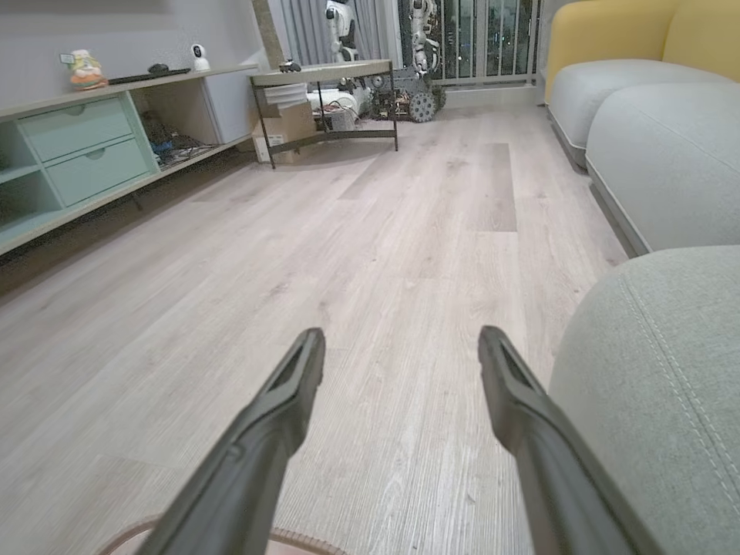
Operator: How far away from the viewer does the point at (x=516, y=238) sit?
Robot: Around 117.8 cm.
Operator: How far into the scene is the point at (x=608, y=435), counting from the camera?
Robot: Roughly 28.6 cm.
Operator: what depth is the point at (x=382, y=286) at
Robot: The point at (x=382, y=286) sits about 104.3 cm away.
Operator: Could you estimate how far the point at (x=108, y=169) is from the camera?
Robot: About 150.8 cm.
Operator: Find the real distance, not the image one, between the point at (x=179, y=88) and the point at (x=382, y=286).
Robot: About 169.5 cm.
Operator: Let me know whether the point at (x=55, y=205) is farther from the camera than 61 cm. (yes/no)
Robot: yes
